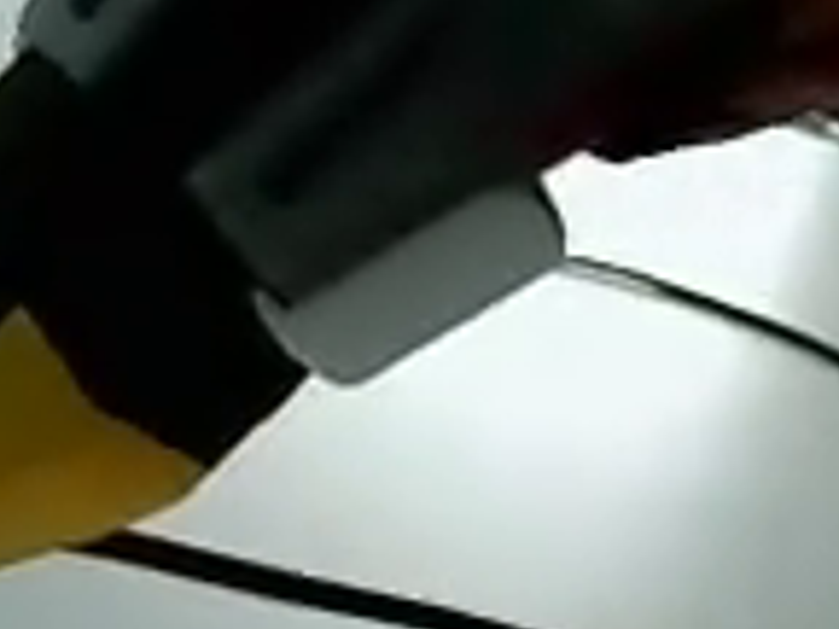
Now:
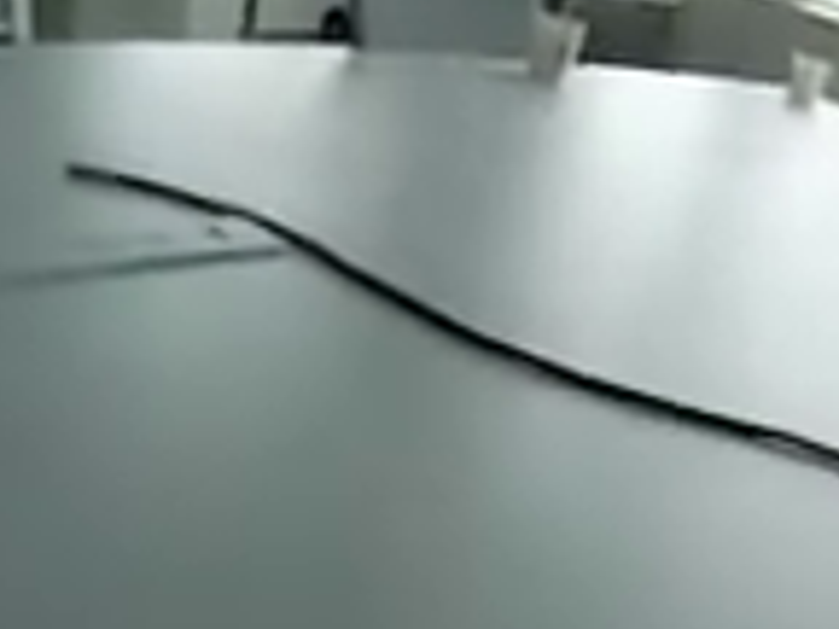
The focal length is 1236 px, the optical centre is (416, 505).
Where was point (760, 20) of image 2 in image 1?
out of view
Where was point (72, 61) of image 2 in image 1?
out of view
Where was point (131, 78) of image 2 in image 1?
out of view
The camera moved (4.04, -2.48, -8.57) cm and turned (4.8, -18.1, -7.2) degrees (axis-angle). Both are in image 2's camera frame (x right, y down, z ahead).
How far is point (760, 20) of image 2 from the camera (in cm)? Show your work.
Match in image 1: out of view, so can't triangulate
Estimated depth ≈ 282.7 cm
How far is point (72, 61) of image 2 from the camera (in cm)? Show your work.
Match in image 1: out of view, so can't triangulate
Estimated depth ≈ 115.9 cm
